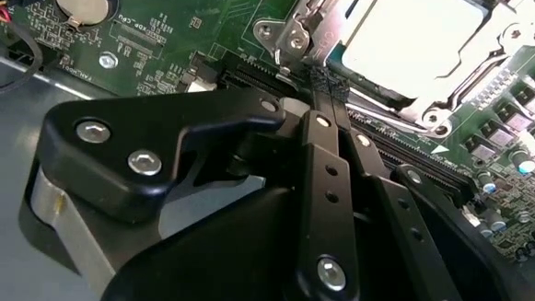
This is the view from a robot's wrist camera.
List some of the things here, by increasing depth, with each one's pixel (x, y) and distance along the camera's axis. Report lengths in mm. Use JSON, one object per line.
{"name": "black memory slot", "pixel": [236, 72], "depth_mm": 150}
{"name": "black memory slot", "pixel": [393, 152], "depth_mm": 177}
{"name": "cylindrical capacitor", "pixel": [488, 186], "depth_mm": 181}
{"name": "cylindrical capacitor", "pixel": [494, 221], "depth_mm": 197}
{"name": "cylindrical capacitor", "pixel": [524, 217], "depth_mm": 201}
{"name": "cylindrical capacitor", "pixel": [482, 227], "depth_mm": 202}
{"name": "cylindrical capacitor", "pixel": [521, 255], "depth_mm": 219}

